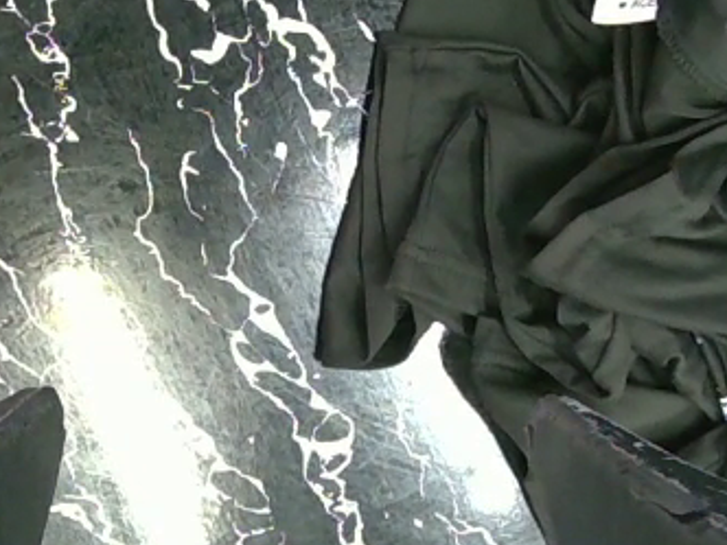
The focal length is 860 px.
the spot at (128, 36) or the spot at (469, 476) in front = The spot at (128, 36).
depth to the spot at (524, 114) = 13.8 in.
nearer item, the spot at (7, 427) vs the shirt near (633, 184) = The spot at (7, 427).
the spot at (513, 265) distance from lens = 13.7 in.
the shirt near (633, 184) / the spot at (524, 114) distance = 2.2 in.
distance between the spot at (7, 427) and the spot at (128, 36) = 9.8 in.
